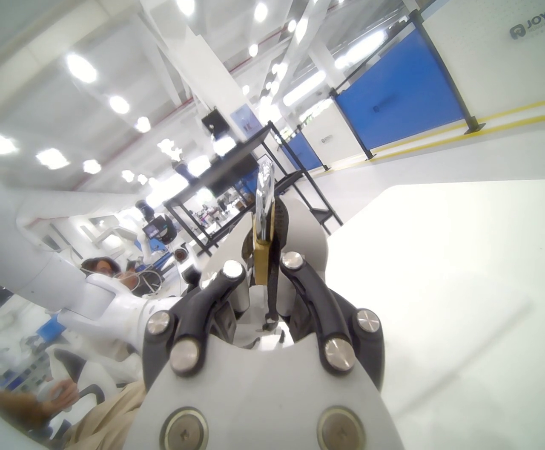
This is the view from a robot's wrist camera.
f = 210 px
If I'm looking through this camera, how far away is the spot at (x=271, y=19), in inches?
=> 149.3 inches.
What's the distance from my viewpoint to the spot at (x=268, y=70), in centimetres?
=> 487.0 centimetres.
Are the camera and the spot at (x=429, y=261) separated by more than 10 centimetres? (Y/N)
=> Y.
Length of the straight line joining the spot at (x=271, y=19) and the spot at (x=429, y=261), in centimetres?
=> 519.2 centimetres.
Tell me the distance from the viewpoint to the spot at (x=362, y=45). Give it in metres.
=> 3.955 metres.
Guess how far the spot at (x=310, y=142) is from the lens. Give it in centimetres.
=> 422.4 centimetres.
